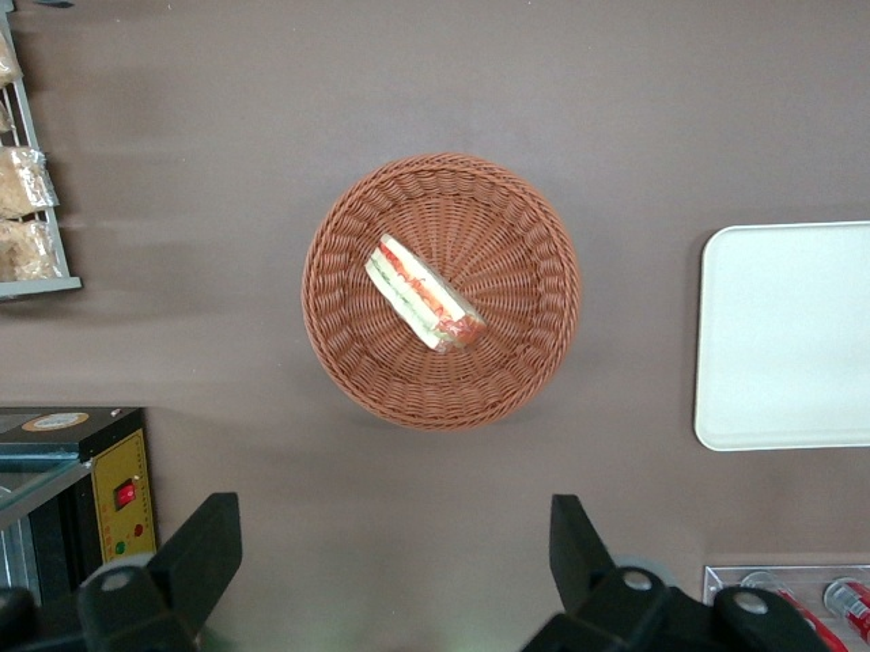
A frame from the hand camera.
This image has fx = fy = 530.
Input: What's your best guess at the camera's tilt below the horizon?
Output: roughly 81 degrees
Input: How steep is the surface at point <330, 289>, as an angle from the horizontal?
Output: roughly 57 degrees
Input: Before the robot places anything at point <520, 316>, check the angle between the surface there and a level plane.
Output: roughly 7 degrees
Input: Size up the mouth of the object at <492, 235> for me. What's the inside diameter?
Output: roughly 10.8 inches
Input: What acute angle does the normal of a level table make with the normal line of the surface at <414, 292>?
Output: roughly 42 degrees
